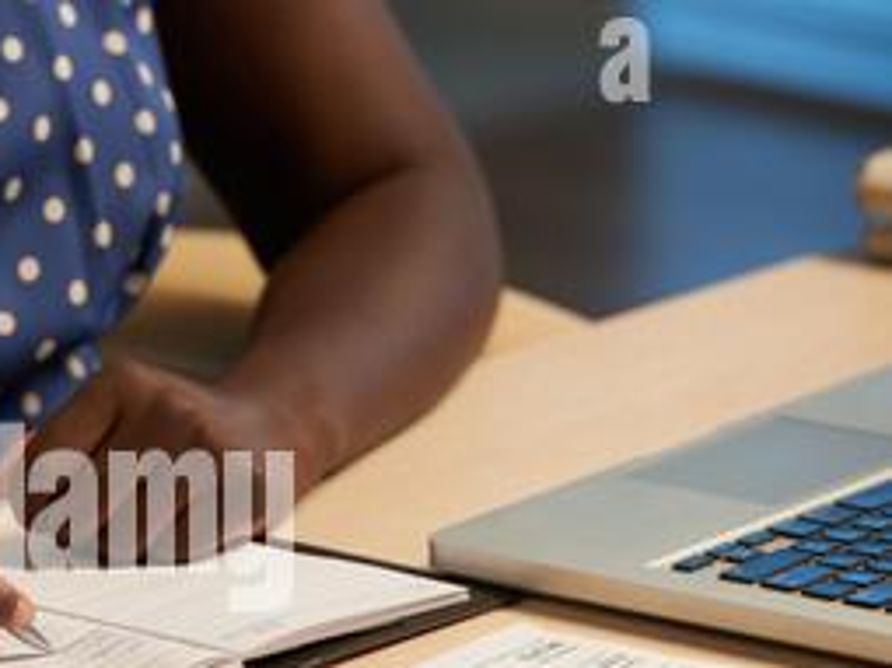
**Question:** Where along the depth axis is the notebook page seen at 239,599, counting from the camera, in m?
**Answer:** Somewhere near 1.46 m.

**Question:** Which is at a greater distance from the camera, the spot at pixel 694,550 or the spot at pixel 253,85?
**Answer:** It would be the spot at pixel 253,85.

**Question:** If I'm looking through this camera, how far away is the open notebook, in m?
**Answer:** I'd say 1.40 m.

